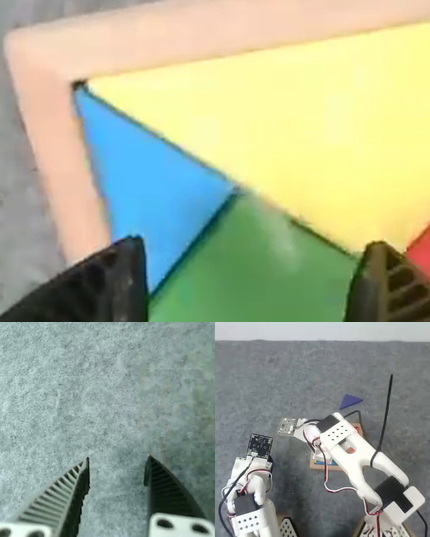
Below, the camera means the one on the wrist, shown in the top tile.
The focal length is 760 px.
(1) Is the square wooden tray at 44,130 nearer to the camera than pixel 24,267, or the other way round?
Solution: the square wooden tray at 44,130
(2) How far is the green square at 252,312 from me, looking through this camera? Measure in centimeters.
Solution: 15.5 centimeters
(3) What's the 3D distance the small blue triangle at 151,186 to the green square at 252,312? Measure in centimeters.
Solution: 3.5 centimeters
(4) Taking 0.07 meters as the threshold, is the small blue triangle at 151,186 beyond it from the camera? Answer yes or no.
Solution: yes
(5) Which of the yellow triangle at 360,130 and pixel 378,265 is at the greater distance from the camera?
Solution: the yellow triangle at 360,130
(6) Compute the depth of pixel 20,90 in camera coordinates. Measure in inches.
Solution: 5.3 inches
